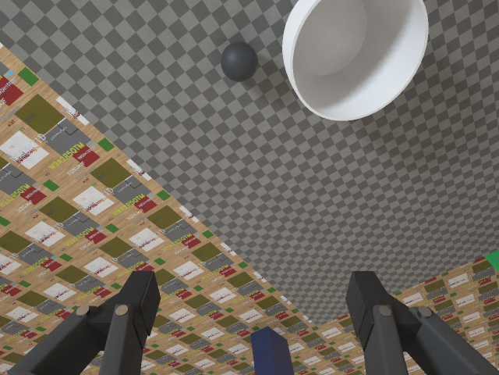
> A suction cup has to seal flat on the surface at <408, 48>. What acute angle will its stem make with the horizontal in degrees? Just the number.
3
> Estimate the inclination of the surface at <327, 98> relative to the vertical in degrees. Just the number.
9
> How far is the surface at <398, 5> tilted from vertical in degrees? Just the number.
6
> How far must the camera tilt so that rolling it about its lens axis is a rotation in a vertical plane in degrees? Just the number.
52
